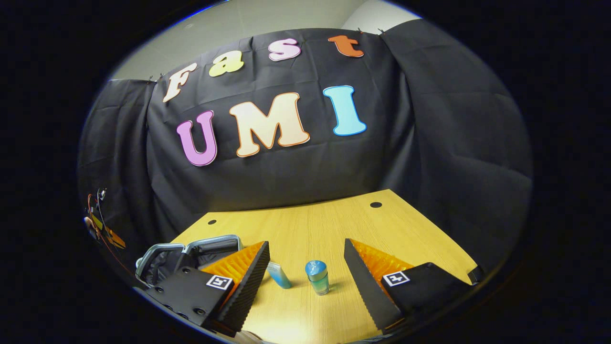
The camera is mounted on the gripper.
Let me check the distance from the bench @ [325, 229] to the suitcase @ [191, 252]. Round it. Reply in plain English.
Going straight from the bench @ [325, 229] to the suitcase @ [191, 252] covers 53 centimetres.
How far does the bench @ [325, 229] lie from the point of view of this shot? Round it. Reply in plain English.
The range from the camera to the bench @ [325, 229] is 54 centimetres.
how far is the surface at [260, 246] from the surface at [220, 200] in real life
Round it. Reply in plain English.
Going straight from the surface at [220, 200] to the surface at [260, 246] covers 82 centimetres.
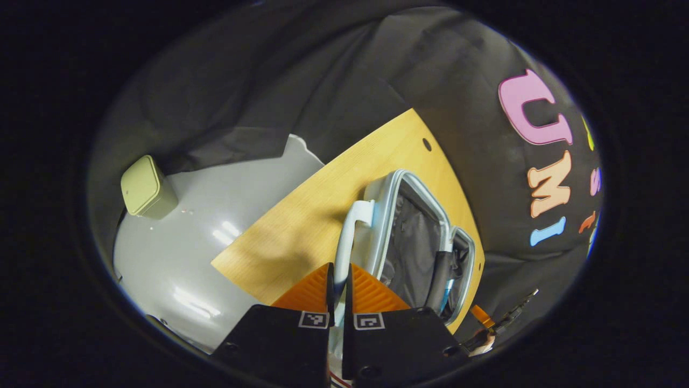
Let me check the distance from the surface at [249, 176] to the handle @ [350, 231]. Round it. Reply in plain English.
Going straight from the surface at [249, 176] to the handle @ [350, 231] covers 81 centimetres.
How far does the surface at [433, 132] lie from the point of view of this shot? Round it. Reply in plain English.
The range from the camera to the surface at [433, 132] is 57 centimetres.
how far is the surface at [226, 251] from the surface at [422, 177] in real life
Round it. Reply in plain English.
Going straight from the surface at [422, 177] to the surface at [226, 251] covers 45 centimetres.
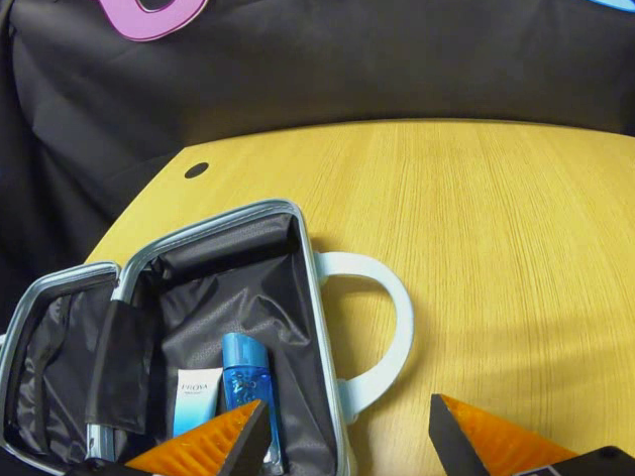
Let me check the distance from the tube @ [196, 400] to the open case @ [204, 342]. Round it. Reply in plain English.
Going straight from the tube @ [196, 400] to the open case @ [204, 342] covers 7 centimetres.
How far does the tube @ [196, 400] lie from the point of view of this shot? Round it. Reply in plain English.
The range from the camera to the tube @ [196, 400] is 24 centimetres.
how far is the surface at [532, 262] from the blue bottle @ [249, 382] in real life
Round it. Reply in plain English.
Going straight from the blue bottle @ [249, 382] to the surface at [532, 262] covers 31 centimetres.
